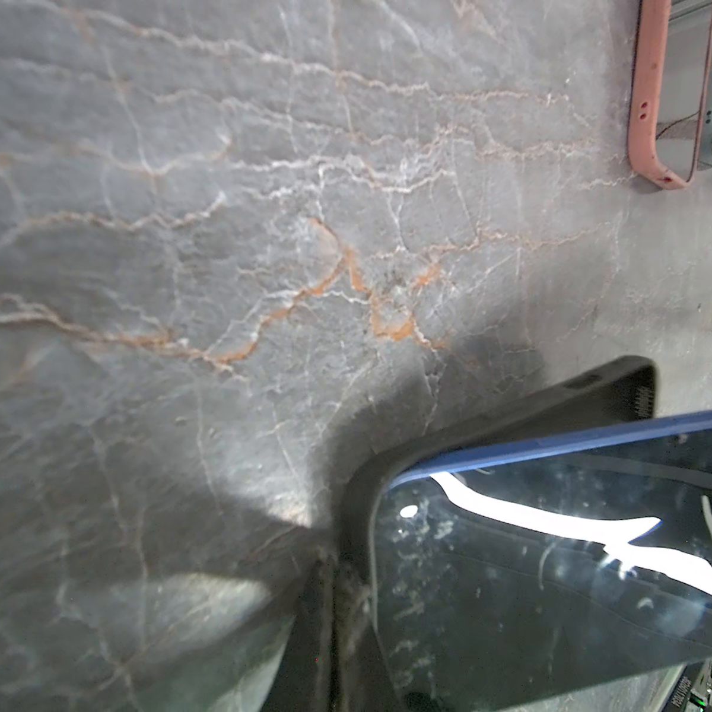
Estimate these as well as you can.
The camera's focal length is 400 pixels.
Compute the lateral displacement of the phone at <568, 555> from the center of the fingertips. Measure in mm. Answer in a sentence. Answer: Compared with the fingertips, the phone at <568, 555> sits off to the side by 63 mm right.
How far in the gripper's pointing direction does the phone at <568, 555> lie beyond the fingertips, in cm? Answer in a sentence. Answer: The axial distance from the jaws to the phone at <568, 555> is 0.8 cm.
